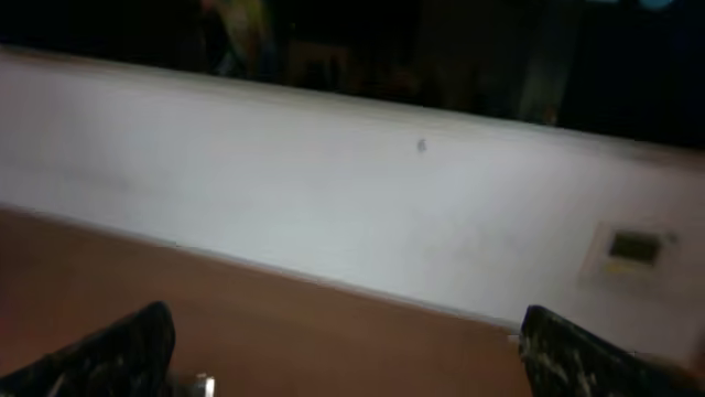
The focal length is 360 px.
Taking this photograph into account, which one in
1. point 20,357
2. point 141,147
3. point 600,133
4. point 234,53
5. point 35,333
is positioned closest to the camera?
point 20,357

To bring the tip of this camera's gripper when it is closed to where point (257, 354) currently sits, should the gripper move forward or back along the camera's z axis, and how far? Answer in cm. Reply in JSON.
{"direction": "forward", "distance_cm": 48.1}

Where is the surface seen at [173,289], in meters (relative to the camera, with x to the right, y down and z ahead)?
(-0.346, 0.182, 0.700)

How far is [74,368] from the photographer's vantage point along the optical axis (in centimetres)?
6.2

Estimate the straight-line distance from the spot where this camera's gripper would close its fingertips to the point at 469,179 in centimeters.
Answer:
62.0

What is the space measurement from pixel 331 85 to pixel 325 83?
1.2cm

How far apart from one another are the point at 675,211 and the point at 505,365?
0.399m

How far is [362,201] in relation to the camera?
72.3 cm

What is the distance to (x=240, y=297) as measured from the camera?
0.706 m

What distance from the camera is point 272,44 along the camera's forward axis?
691mm

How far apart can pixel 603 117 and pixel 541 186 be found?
0.516 feet

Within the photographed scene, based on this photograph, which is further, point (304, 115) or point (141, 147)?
point (141, 147)

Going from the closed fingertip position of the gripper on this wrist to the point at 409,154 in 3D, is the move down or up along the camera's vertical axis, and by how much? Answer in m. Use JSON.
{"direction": "up", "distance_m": 0.114}

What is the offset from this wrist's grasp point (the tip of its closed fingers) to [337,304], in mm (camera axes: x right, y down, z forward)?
(-24, 184, 631)

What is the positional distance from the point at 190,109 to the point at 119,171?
247 mm

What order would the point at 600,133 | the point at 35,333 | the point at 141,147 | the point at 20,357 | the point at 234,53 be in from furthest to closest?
the point at 141,147
the point at 234,53
the point at 600,133
the point at 35,333
the point at 20,357

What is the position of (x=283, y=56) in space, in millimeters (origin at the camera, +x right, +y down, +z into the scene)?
(-128, -273, 695)

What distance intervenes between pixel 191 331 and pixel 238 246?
241mm

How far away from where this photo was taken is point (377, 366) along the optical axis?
1.929ft

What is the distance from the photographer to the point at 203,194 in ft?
2.602

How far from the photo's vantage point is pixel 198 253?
2.740ft

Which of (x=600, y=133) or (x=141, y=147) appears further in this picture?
(x=141, y=147)

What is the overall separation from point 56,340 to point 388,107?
66.4 centimetres

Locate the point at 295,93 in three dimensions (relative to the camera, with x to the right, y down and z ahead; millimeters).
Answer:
(-105, -202, 698)

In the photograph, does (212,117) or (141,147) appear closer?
(212,117)

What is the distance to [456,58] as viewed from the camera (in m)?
0.637

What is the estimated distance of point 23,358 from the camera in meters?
0.509
